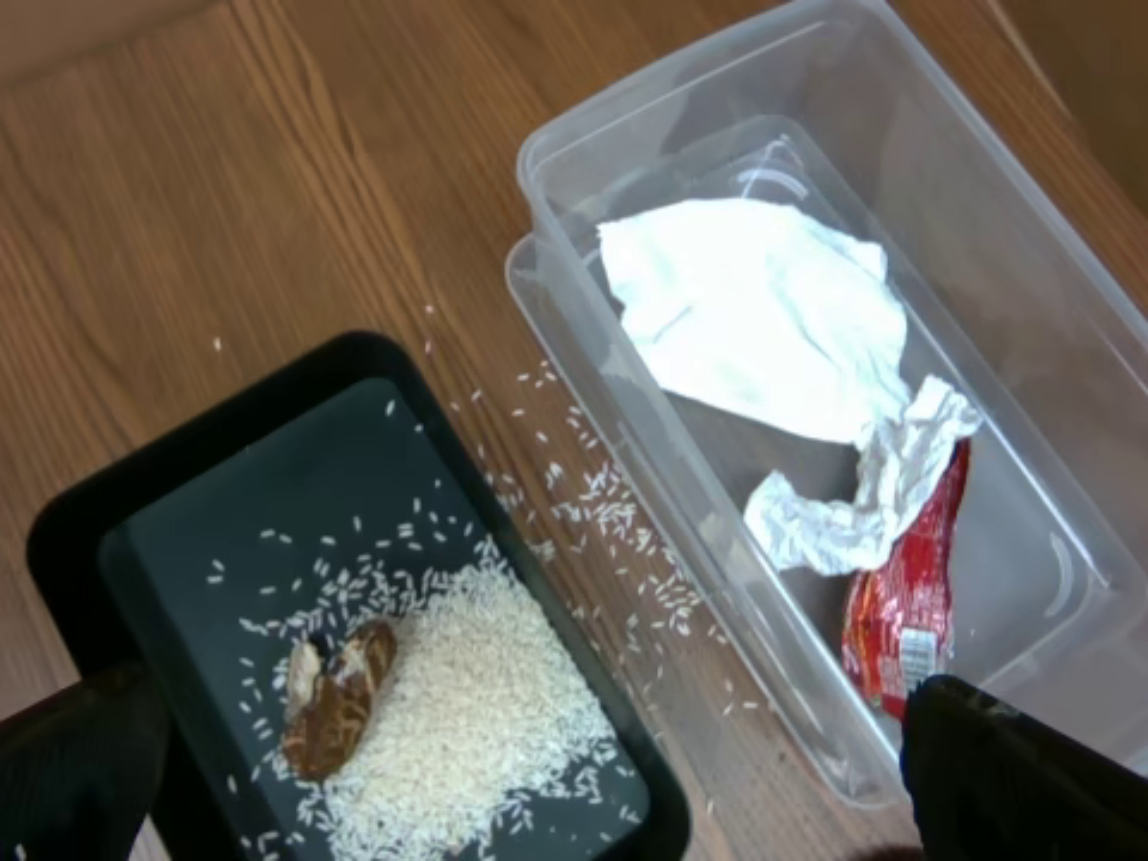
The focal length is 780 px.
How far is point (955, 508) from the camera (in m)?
0.366
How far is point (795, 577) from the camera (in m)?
0.377
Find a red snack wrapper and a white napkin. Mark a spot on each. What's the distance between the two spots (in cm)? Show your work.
Red snack wrapper: at (900, 642), depth ≈ 35.9 cm
White napkin: at (766, 319), depth ≈ 39.0 cm
Offset in the image plane ≈ 16.3 cm
Depth offset = 39.0 − 35.9 = 3.1 cm
Total distance = √(offset in the image plane² + depth offset²) = √(16.3² + 3.1²) = 16.6 cm
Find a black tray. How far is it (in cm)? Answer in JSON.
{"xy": [292, 462], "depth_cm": 38.4}
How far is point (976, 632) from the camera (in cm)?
38.1
